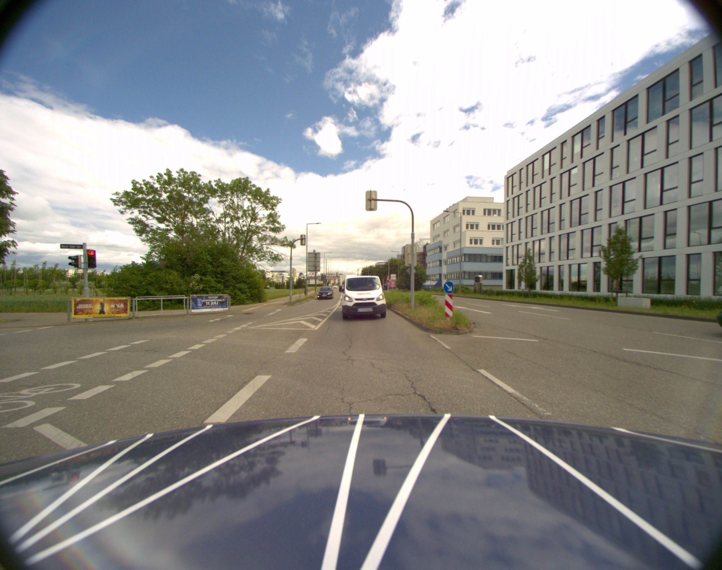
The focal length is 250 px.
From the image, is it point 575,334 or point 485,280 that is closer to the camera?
point 575,334

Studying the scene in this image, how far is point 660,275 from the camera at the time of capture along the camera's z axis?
2013 centimetres

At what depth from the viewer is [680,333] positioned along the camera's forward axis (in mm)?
7537

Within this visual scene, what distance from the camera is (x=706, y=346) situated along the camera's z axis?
609cm

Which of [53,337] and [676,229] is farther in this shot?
[676,229]

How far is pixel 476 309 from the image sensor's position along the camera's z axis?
14.8 meters

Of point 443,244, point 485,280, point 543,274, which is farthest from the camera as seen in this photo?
point 443,244

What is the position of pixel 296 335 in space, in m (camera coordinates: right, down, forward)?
(-2.25, 1.63, 8.68)

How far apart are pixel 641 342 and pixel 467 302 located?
1419 centimetres

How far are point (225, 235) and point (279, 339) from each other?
20.7 m

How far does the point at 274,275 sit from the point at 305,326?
44674 millimetres

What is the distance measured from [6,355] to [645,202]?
37.1 metres

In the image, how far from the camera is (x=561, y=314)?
39.2ft

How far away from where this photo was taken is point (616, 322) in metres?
9.51

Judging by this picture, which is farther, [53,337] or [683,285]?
[683,285]

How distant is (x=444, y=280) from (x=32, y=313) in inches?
2578

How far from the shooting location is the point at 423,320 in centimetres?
904

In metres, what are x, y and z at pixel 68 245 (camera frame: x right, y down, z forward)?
(-12.83, -1.83, 11.07)

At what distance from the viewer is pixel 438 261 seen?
6818cm

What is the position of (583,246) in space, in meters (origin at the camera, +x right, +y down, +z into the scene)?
(23.16, -4.30, 26.58)

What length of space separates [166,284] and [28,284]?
46.2 metres

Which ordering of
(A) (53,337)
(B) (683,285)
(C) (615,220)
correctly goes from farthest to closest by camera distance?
(C) (615,220) → (B) (683,285) → (A) (53,337)

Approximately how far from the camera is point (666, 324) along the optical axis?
352 inches
